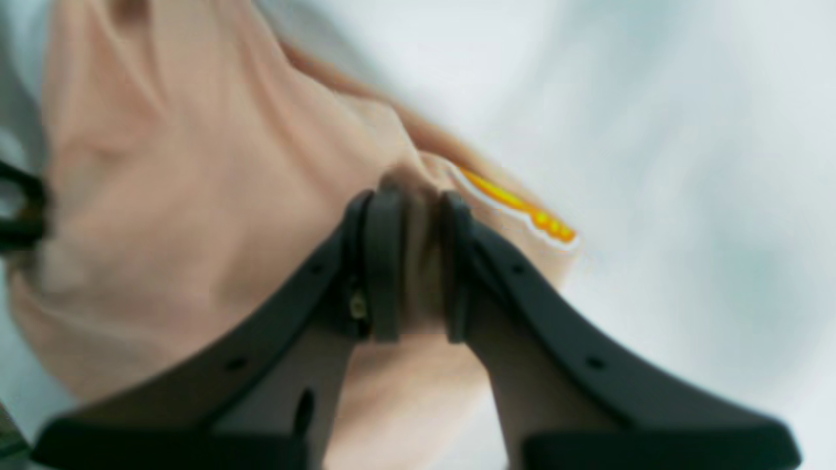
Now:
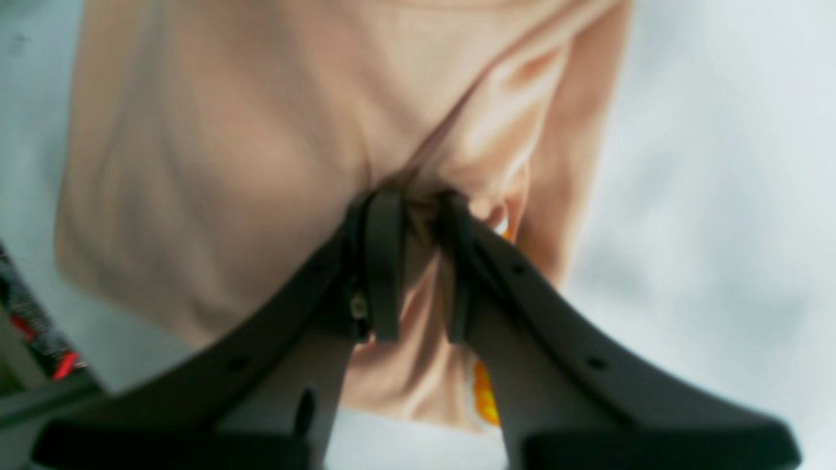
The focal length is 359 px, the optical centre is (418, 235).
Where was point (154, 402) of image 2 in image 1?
on the gripper
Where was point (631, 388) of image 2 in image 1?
on the gripper
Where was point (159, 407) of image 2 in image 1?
on the gripper
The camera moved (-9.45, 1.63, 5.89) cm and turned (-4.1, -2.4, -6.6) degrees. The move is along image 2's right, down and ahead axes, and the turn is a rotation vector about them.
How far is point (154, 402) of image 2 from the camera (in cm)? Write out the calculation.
In image 1: it moves with the camera, so can't triangulate
Depth by eye ~ 4.9 cm
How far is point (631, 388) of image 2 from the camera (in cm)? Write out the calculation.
In image 1: it moves with the camera, so can't triangulate
Depth by eye ~ 5.2 cm
